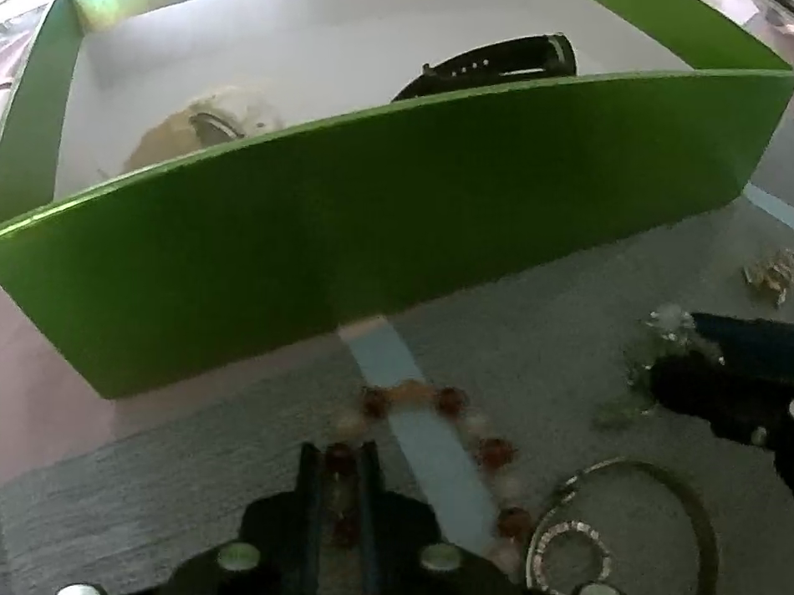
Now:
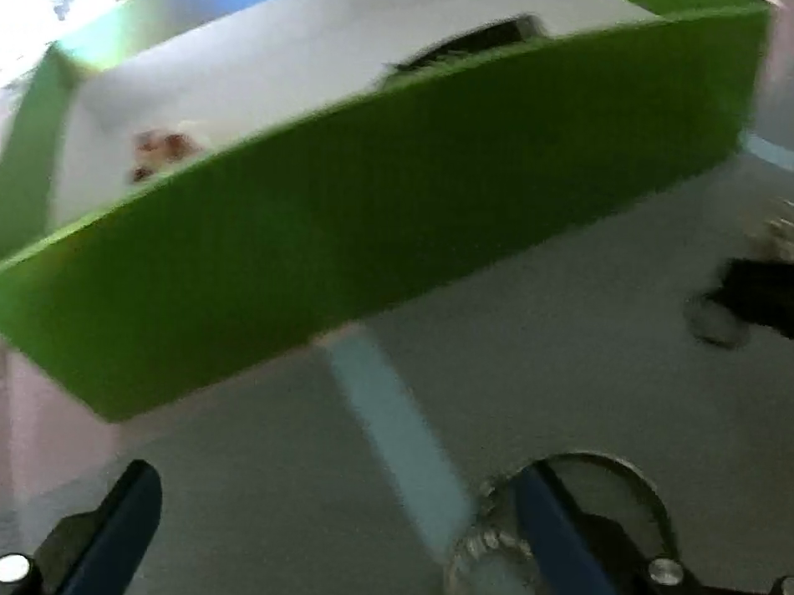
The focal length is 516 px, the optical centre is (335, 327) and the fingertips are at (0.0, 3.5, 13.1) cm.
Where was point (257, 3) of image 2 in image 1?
out of view
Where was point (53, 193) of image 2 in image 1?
[61, 145]
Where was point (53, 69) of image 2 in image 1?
[67, 16]
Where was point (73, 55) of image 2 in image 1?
[86, 4]
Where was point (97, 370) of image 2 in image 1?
[101, 342]
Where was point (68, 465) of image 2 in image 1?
[59, 443]
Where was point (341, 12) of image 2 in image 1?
[362, 3]
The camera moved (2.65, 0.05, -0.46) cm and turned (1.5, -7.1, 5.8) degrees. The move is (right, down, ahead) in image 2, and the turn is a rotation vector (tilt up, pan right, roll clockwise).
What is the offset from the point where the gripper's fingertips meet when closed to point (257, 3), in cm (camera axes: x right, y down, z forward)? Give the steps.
In image 1: out of view, so can't triangulate
Estimated depth ≈ 24.6 cm
Right of the camera ≈ -4.4 cm
Down from the camera ≈ -18.2 cm
From the fingertips = (right, down, depth) − fingertips = (-4.4, -18.2, 24.6) − (0.0, 3.5, 13.1) = (-4.4, -21.7, 11.5) cm
Is that point where the fingertips would close? no
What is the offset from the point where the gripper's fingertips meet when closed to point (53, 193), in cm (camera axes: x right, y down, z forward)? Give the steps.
In image 1: (61, 145)
Lens distortion: large, but it mostly cancels out here
Corrected for the turn = (61, 145) rotated by (-1.5, 7.1, -5.8) degrees = (125, 193)
Shift in x = 125 − 53 = 72 px
Pixels from centre = 125 − 335 = -210 px
Depth = (focal length × move right − pixels from centre × move ahead) / shift = (516 × 2.65 − (-210) × (-0.46)) / 72 = (1367.4 − 96.6) / 72 = 1270.8 / 72 = 17.6 cm
Right of the camera ≈ -11.1 cm
Down from the camera ≈ -5.3 cm
From the fingertips = (right, down, depth) − fingertips = (-11.1, -5.3, 17.6) − (0.0, 3.5, 13.1) = (-11.1, -8.8, 4.5) cm
Is that point where the fingertips would close? no
